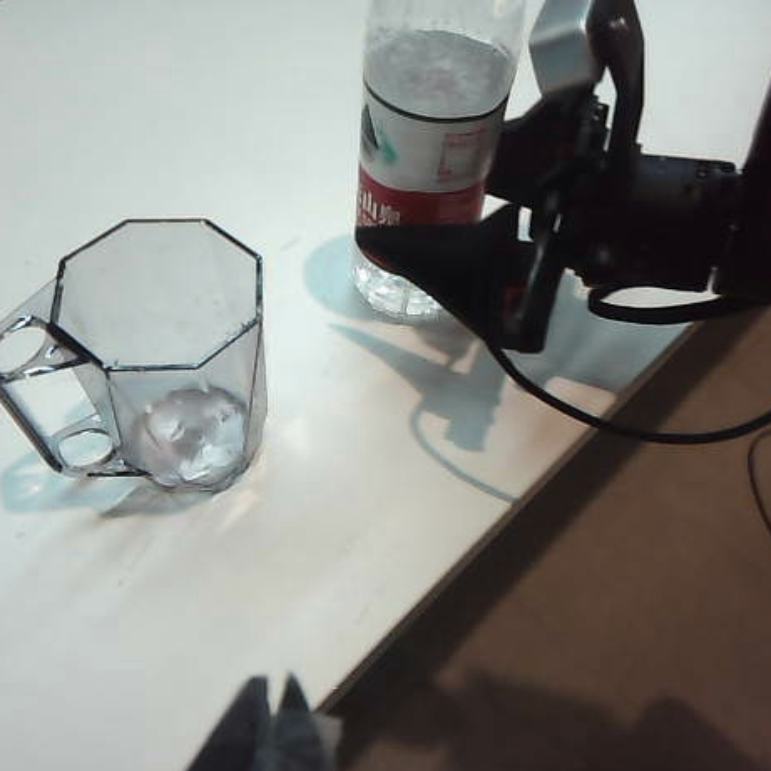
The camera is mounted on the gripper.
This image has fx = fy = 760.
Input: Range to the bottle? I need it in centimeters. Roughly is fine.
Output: 31
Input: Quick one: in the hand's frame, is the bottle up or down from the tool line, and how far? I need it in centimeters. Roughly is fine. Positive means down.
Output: -5
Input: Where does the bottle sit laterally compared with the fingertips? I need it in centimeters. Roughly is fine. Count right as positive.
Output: 4
